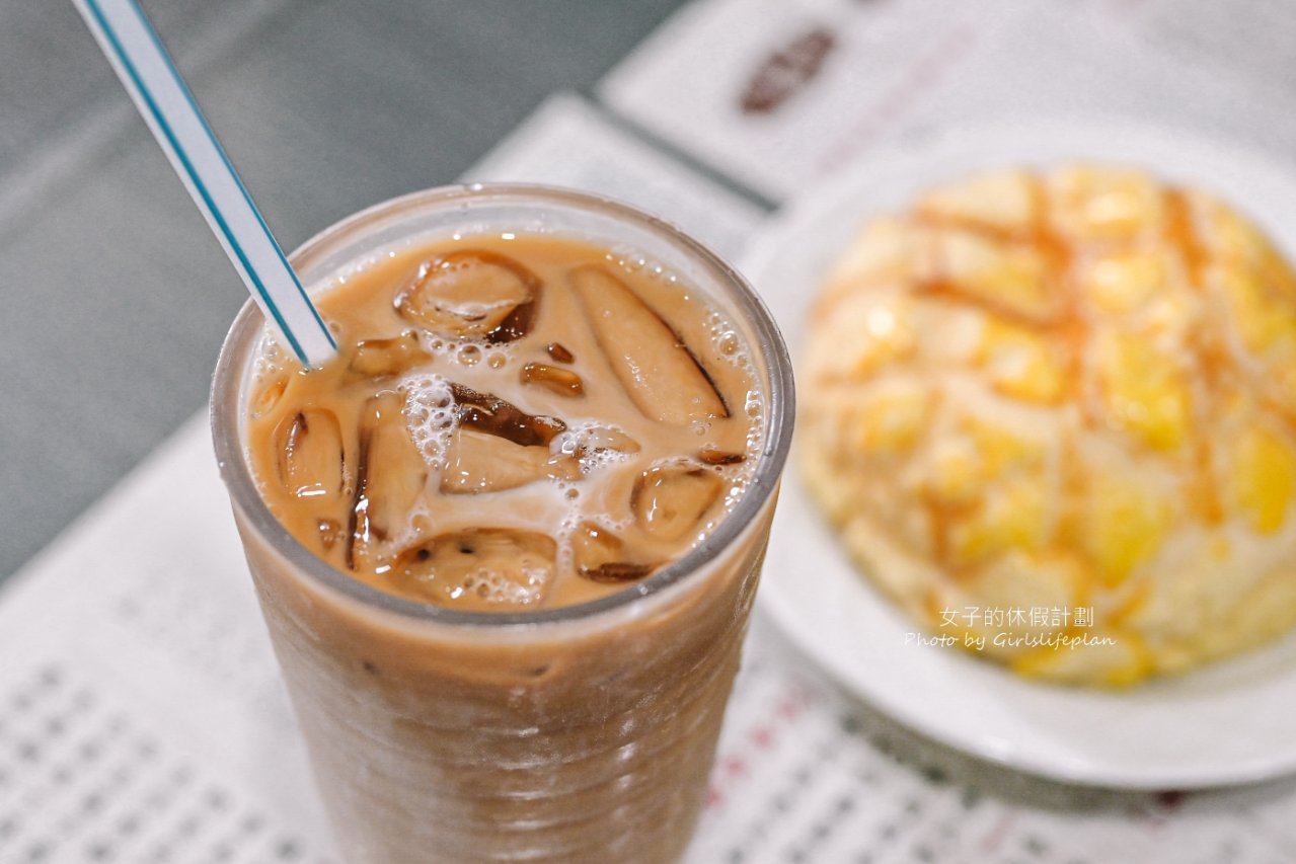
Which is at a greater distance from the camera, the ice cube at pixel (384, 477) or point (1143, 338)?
Point (1143, 338), it's more distant.
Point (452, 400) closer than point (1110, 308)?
Yes.
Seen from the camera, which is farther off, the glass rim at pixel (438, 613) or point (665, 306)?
Looks like point (665, 306).
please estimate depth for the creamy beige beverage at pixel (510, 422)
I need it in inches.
11.3 inches or so.
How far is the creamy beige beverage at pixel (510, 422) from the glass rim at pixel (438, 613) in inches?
Roughly 1.6 inches in a straight line.
